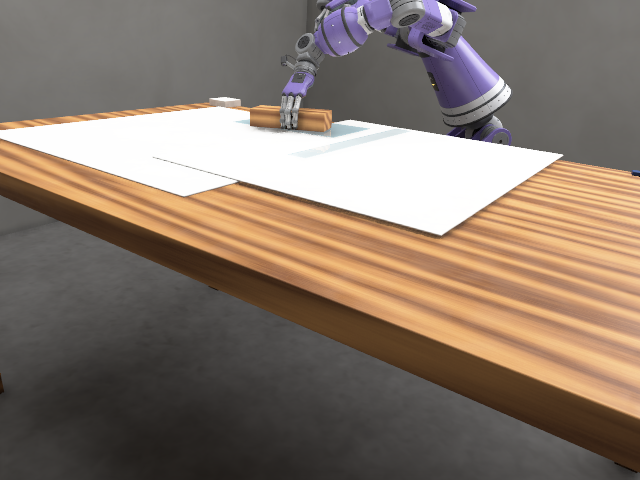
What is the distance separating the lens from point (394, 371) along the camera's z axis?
1720 millimetres

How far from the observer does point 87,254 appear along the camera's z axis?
2.441 meters

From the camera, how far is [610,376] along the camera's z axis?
474mm

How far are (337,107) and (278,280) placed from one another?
3.633 m

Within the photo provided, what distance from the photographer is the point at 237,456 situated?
53.03 inches

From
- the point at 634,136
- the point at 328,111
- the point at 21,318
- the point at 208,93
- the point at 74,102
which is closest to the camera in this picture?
the point at 328,111

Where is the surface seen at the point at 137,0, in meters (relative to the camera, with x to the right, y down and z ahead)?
(-0.992, -1.302, 2.855)

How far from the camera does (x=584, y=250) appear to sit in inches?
29.89

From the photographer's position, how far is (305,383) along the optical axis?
1.638 m

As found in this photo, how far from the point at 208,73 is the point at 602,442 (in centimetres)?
333.4

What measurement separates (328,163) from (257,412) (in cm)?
78.0

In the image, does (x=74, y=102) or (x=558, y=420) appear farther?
(x=74, y=102)

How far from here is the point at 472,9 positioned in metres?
1.606

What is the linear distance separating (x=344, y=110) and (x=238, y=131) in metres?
2.734

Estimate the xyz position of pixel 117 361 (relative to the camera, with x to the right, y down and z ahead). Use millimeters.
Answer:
(-653, 392, 1693)

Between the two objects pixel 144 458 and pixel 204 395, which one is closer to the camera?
pixel 144 458

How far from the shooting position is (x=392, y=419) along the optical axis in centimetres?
150.6

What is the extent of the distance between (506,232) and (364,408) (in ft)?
2.964

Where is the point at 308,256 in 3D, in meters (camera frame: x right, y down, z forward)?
(-0.015, 0.022, 0.688)

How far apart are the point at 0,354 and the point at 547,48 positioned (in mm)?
3157

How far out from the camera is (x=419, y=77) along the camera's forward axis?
3.630 m

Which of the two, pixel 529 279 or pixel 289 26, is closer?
pixel 529 279

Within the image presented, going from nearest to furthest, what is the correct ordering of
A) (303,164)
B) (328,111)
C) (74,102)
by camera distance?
(303,164), (328,111), (74,102)
